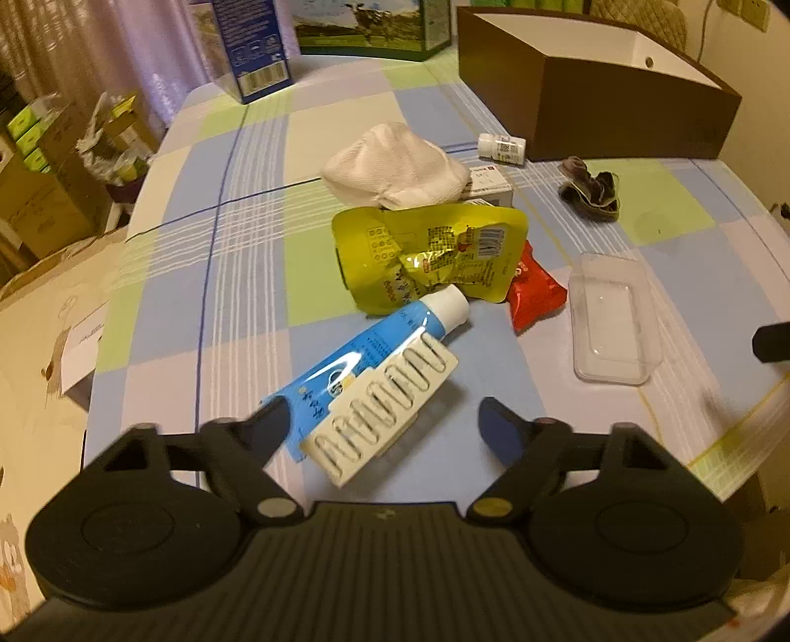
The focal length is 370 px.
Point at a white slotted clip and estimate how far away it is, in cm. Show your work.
Pixel: (371, 413)
Opposite edges: (319, 465), (441, 343)
Size in pixels = sqrt((441 - 319)**2 + (465 - 343)**2) = 173 px
Physical size ~ 8.1 cm
Distance = focal length * physical size / size in pixels = 370 * 8.1 / 173 = 17.3 cm
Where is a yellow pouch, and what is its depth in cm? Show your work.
Pixel: (393, 257)
Opposite edges: (338, 262), (520, 254)
Size in pixels = sqrt((520 - 338)**2 + (262 - 254)**2) = 182 px
Physical size ~ 10.8 cm
Distance = focal length * physical size / size in pixels = 370 * 10.8 / 182 = 22.0 cm
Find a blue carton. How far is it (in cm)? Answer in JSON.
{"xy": [240, 32], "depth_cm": 38.5}
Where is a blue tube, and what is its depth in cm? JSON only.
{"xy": [308, 395], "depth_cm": 21.9}
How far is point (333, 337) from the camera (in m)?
0.247
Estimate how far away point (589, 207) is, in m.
0.272
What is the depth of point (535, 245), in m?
0.274
